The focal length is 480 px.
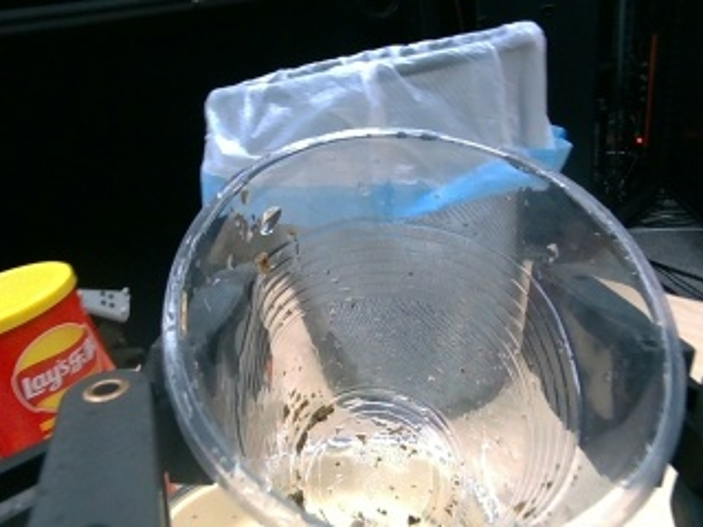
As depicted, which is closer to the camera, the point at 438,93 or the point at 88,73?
the point at 438,93

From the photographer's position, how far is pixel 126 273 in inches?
42.93

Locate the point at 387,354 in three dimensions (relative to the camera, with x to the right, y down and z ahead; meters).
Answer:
(0.012, 0.031, 0.164)

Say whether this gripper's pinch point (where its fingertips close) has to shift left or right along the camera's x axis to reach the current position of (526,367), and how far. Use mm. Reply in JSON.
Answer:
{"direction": "right", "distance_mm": 37}

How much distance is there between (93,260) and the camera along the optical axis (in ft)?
3.42

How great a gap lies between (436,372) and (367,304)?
3.3cm

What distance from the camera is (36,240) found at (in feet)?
3.17

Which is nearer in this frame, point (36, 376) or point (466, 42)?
point (36, 376)

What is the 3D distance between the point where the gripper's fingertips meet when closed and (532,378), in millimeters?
45

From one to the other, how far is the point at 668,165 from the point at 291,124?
2087 mm

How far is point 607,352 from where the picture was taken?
90 millimetres

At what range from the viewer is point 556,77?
155.5 cm

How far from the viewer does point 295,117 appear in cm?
26.3

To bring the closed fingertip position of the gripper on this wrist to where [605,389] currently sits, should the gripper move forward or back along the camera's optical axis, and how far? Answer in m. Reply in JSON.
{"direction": "back", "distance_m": 0.023}

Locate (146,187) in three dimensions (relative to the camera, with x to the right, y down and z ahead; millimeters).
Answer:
(-467, -173, 1085)

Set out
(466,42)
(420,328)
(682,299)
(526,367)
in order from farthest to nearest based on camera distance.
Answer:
(682,299) → (466,42) → (420,328) → (526,367)

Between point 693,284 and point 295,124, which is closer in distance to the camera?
point 295,124

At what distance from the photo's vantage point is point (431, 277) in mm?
148

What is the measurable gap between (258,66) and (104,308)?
97.5 cm

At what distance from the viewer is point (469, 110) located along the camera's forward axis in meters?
0.26

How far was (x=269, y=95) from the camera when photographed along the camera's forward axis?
0.877 feet

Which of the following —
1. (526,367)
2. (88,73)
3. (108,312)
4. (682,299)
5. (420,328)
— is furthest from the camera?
(88,73)

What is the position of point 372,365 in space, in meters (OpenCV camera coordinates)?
(0.007, 0.035, 0.165)

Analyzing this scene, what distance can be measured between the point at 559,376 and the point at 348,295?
6.8 centimetres

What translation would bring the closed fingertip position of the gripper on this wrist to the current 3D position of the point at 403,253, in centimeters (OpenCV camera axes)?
(0.7, -0.9, 3.4)

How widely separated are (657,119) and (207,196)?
82.22 inches

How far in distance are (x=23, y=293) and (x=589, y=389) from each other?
25.7 cm
